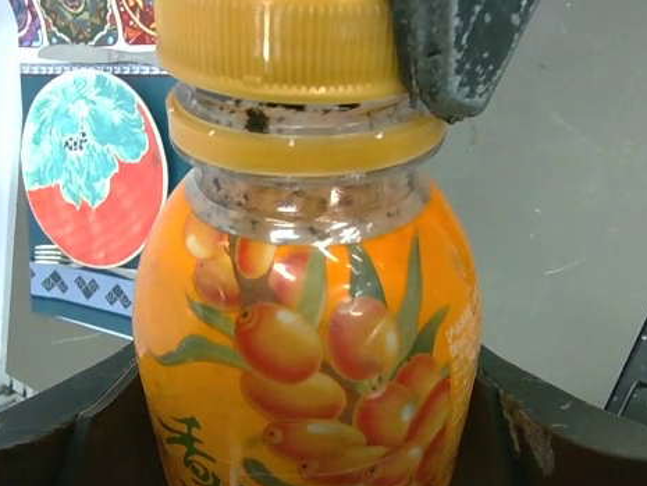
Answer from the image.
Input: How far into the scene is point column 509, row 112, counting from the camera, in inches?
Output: It's 17.3 in away.
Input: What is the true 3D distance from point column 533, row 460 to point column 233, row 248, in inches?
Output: Just about 2.0 in.
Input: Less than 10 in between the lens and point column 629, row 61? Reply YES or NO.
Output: NO.
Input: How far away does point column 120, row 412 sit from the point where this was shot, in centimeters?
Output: Depth: 8.7 cm.
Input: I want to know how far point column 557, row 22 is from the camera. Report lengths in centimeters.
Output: Roughly 41.7 cm.
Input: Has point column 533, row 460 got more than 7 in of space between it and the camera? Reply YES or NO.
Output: NO.
